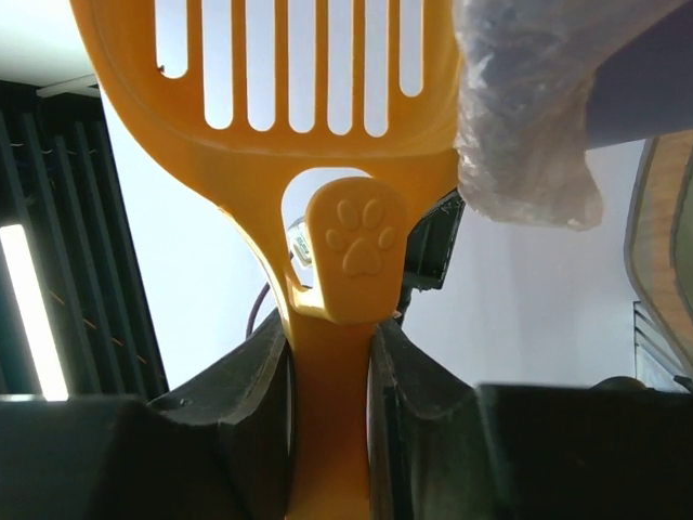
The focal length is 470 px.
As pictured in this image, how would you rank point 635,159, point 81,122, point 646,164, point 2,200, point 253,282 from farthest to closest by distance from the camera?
1. point 81,122
2. point 2,200
3. point 253,282
4. point 635,159
5. point 646,164

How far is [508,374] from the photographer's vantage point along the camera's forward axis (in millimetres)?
862

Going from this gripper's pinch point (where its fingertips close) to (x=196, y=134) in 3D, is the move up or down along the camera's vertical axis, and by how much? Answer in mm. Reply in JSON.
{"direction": "up", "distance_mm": 46}

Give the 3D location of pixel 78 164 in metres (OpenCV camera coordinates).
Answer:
(-1.187, -0.424, 1.997)

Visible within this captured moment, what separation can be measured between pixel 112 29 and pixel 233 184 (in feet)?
0.133

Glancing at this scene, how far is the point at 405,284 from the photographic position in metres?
0.456

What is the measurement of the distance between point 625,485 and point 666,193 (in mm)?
507

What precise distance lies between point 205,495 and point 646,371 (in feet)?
2.867

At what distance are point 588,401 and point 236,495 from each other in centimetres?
5.0

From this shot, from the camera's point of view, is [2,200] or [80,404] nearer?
[80,404]

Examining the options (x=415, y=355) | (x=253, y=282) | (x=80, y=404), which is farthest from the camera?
(x=253, y=282)

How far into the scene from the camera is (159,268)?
902 millimetres

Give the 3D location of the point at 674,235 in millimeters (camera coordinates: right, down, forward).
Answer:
(332, -25, 480)

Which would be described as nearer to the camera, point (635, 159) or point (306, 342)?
point (306, 342)

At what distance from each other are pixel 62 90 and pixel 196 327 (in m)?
1.475

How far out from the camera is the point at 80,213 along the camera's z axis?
6.605 feet

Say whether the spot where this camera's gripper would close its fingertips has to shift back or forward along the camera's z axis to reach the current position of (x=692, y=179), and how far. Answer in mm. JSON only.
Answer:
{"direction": "forward", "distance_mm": 290}

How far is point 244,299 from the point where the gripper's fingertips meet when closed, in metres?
0.758

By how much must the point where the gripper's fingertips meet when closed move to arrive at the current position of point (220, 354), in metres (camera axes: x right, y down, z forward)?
(-0.248, 0.174, 0.776)

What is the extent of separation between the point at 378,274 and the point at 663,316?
1.503 ft

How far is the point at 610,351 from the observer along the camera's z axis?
0.816 meters

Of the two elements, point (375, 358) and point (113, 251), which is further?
point (113, 251)

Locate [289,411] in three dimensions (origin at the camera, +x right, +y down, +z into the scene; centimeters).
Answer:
(-1.4, 3.7, 11.3)

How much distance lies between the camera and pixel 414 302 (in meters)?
0.866

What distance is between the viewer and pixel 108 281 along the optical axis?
218.7 cm

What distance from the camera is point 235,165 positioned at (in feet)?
0.347

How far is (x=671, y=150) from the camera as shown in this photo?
1.338 ft
